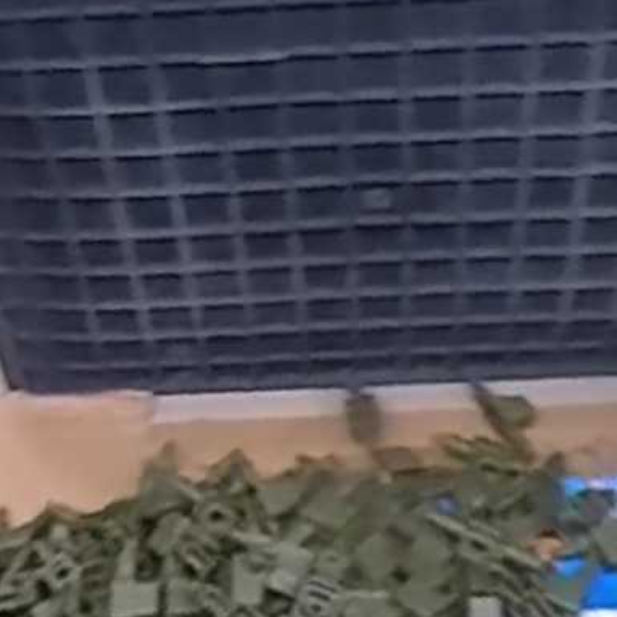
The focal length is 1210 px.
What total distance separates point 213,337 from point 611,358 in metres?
0.264

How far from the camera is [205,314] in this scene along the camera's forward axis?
763 millimetres

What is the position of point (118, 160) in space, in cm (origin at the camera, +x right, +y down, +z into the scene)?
(-10.6, -8.2, 66.9)

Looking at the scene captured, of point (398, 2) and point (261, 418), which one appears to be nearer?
point (398, 2)

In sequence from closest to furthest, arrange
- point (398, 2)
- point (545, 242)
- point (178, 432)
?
point (398, 2), point (545, 242), point (178, 432)

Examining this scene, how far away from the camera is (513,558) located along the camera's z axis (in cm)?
68.5

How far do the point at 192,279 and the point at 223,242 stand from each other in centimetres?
3.6

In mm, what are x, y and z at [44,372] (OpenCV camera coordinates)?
(-177, 42, 817)

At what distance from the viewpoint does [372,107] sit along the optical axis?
64.6 centimetres

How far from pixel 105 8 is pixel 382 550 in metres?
0.324

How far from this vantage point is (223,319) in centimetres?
77.1

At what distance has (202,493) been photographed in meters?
0.711

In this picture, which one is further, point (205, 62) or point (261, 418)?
point (261, 418)

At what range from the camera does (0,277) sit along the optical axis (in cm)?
74.0

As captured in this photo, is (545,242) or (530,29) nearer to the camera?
(530,29)

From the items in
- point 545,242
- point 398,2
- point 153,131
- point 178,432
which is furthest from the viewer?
point 178,432

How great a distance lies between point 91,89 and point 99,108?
0.012m

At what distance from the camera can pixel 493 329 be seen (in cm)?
79.1

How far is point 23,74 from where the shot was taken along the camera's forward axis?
64.5cm

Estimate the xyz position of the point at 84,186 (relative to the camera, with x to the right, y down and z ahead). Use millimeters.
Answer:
(-128, -70, 687)

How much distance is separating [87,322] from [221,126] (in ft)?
0.603

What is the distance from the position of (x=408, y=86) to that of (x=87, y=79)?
17.0 centimetres

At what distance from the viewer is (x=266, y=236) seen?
0.720 meters
